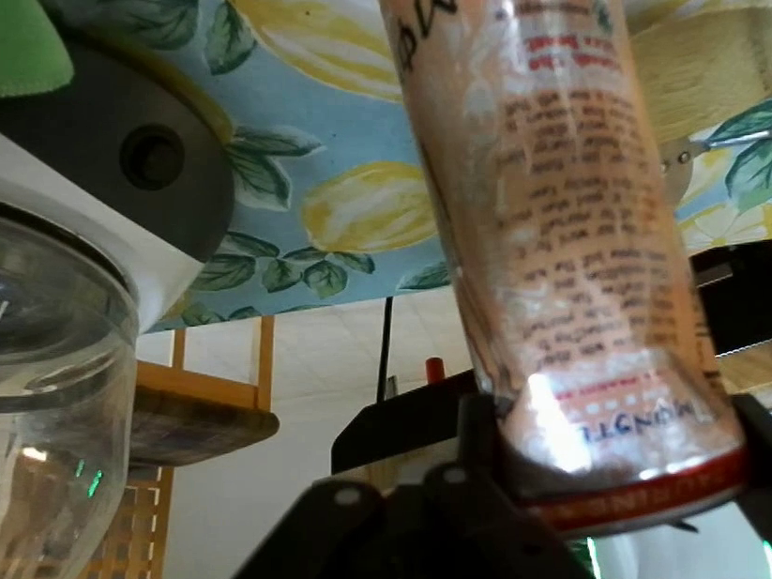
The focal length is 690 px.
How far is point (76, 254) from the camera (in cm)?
25.0
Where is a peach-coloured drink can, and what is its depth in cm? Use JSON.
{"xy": [592, 350], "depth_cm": 13.7}
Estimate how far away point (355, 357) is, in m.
2.399
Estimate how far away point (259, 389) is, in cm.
162.5
